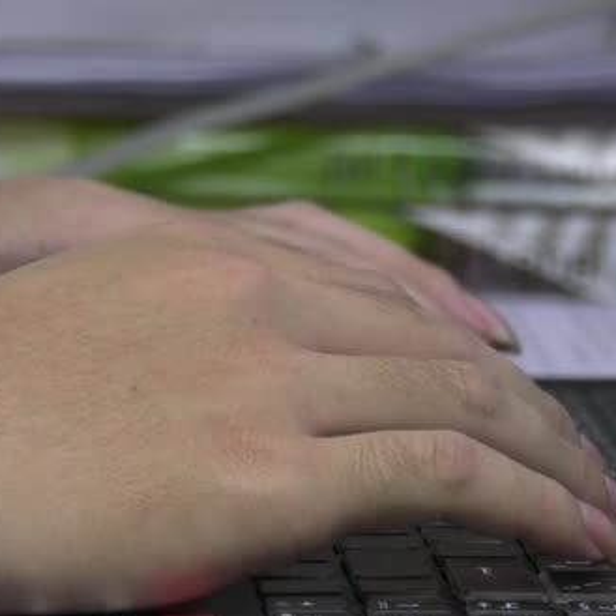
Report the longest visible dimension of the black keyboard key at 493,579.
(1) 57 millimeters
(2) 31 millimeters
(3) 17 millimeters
(3)
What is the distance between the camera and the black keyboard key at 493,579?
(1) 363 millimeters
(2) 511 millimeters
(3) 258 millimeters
(2)
